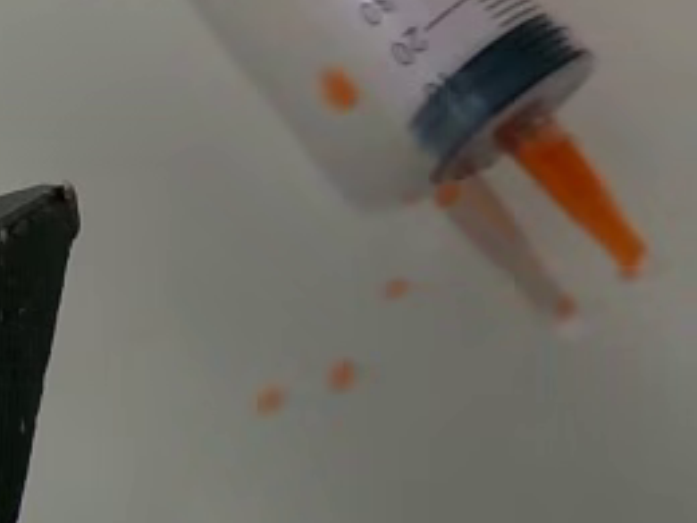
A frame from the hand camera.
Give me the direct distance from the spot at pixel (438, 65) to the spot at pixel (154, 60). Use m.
0.059

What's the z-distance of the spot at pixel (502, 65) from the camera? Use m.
0.194

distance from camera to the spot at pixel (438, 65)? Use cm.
19.6

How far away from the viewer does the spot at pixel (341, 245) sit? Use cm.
20.5

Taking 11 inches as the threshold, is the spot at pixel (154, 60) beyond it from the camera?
No.

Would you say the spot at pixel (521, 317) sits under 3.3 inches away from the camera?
No.

